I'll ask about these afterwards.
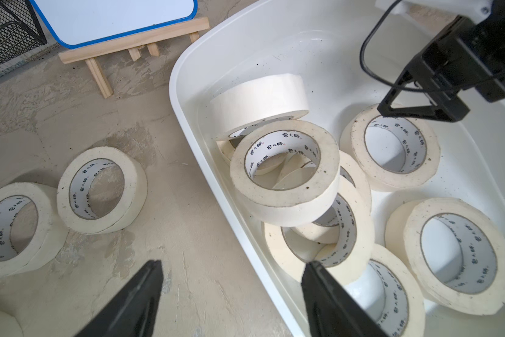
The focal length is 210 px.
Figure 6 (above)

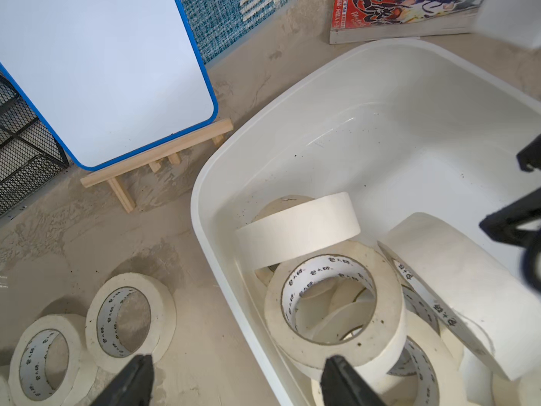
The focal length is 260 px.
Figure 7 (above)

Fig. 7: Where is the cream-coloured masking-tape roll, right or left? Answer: left
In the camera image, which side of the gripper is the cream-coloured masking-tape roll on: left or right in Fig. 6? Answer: left
